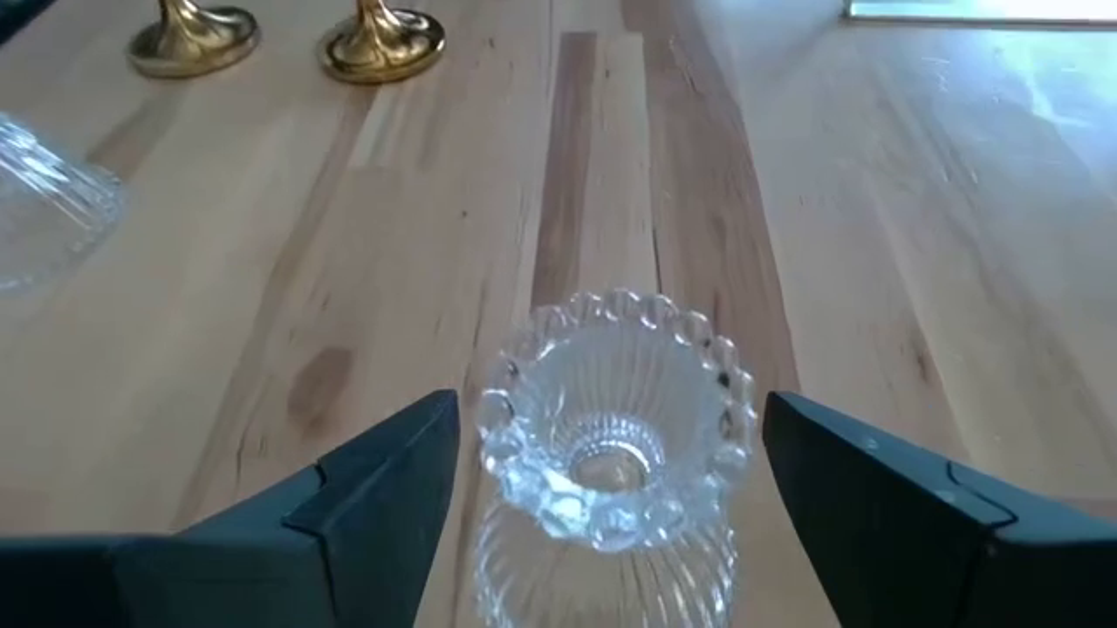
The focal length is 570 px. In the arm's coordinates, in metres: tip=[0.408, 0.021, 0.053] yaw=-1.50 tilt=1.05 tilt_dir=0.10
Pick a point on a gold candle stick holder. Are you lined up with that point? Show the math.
Gold candle stick holder: at (199, 40)
Where the gripper would land if lowered vertically: (619, 526)
Error right in the image ≈ -0.210 m
Error up in the image ≈ 0.245 m
Image right, in the arm's axes = (cos(yaw), sin(yaw)) = (cos(-1.50), sin(-1.50)) = (0.071, -0.997)
Image up, in the arm's axes = (-sin(yaw), cos(yaw)) = (0.997, 0.071)
Move = error right × image right + error up × image up = -0.210 × (0.071, -0.997) + 0.245 × (0.997, 0.071) = (0.229, 0.227) m
Target = tip + move = (0.408, 0.021) + (0.229, 0.227) = (0.637, 0.248) m
Length of the move = √(0.229² + 0.227²) = 0.322 m
Lined up (within 0.02 m)? 0.322 ≥ 0.02, so no
